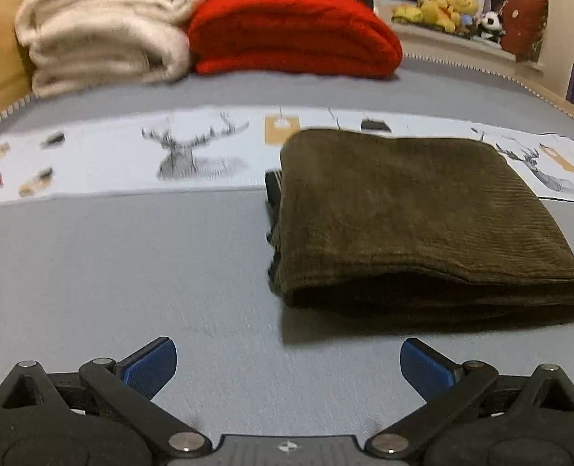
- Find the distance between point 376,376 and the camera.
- about 22.2 cm
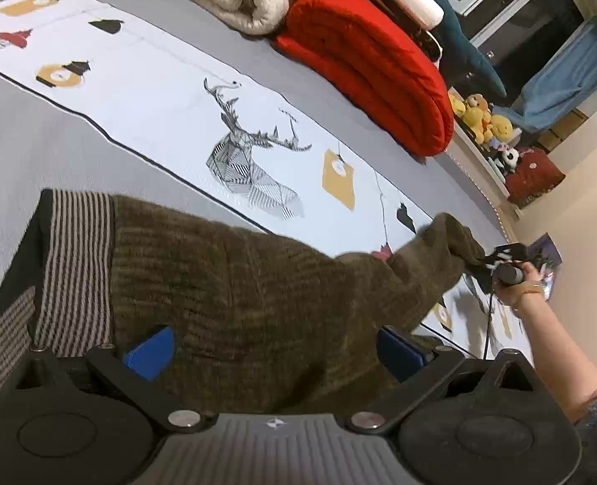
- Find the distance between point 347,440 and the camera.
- about 5.4 cm
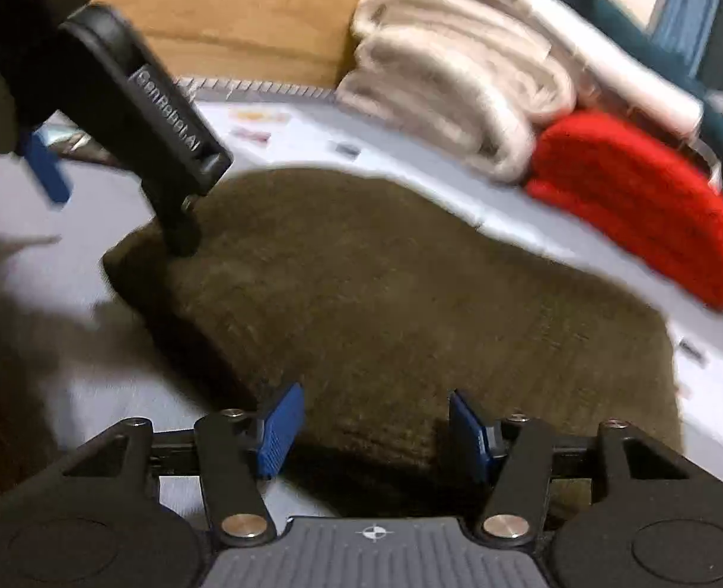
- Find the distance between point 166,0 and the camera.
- about 64.4 cm
